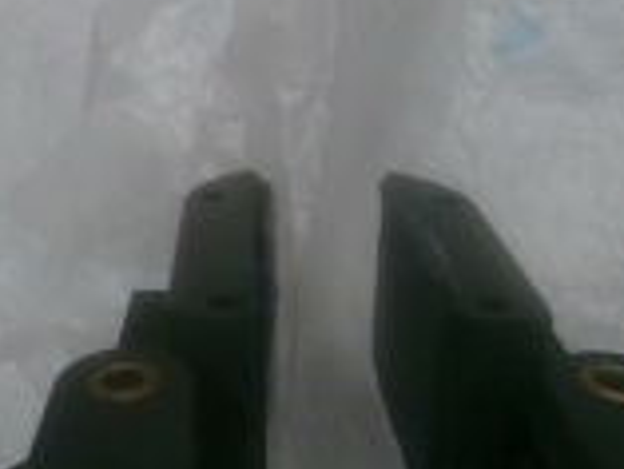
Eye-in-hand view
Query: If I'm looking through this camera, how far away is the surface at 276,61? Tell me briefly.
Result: 13.7cm.
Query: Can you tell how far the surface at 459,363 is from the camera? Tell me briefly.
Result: Estimated at 7.6cm.
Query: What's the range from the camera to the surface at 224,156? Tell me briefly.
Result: Around 12.5cm.
